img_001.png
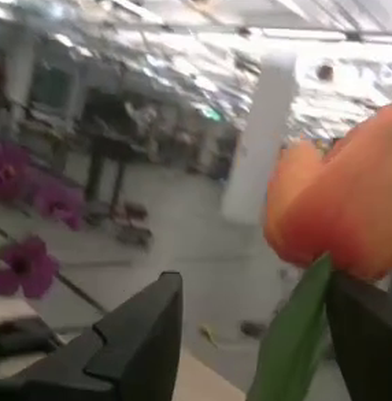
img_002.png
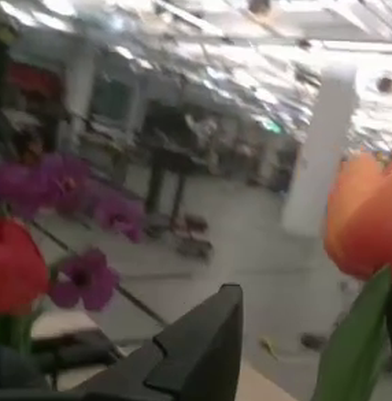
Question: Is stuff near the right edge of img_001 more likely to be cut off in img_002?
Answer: yes

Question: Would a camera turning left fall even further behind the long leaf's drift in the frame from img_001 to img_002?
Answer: yes

